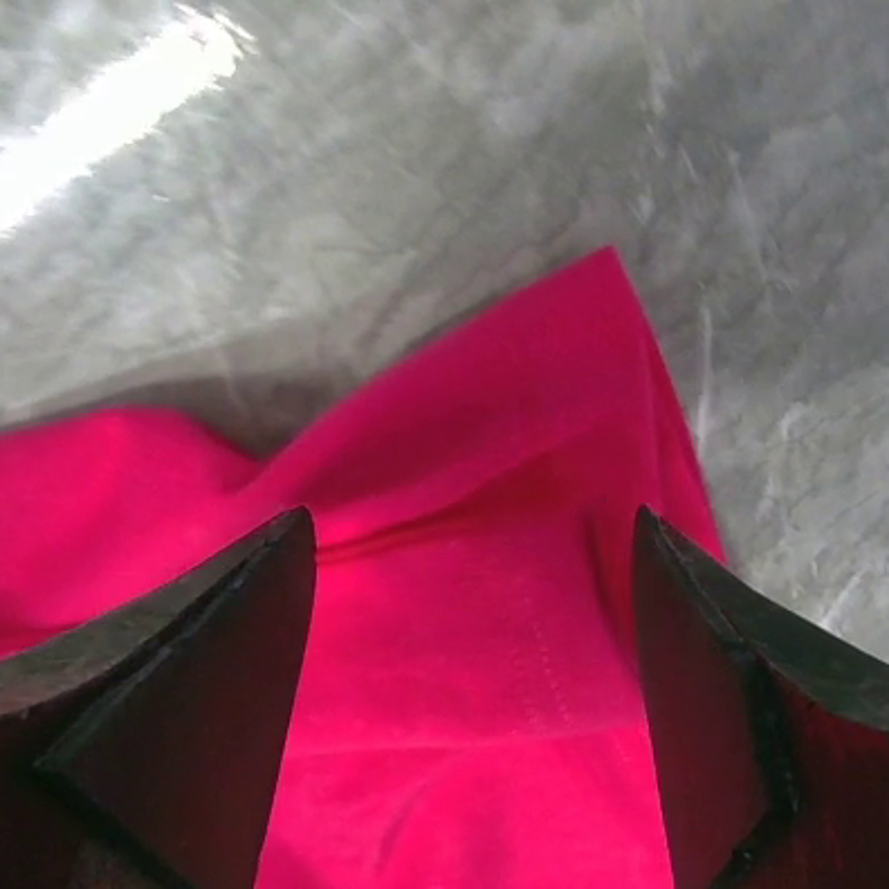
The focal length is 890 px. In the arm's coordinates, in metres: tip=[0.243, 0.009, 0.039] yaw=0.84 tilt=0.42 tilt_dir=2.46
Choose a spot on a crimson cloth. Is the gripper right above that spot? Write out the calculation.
Crimson cloth: pixel (465, 813)
Spot straight below the gripper: (475, 481)
Offset right in the image ≈ -0.003 m
Offset up in the image ≈ -0.098 m
Image right, in the arm's axes = (cos(yaw), sin(yaw)) = (cos(0.84), sin(0.84)) = (0.667, 0.745)
Image up, in the arm's axes = (-sin(yaw), cos(yaw)) = (-0.745, 0.667)
Move = offset right * image right + offset up * image up = -0.003 * (0.667, 0.745) + (-0.098) * (-0.745, 0.667) = (0.071, -0.068) m
Goal = tip + move = (0.243, 0.009) + (0.071, -0.068) = (0.314, -0.059) m
Length of the move = sqrt(0.071^2 + (-0.068)^2) = 0.098 m
Lined up (within 0.02 m)? 0.098 >= 0.02, so no
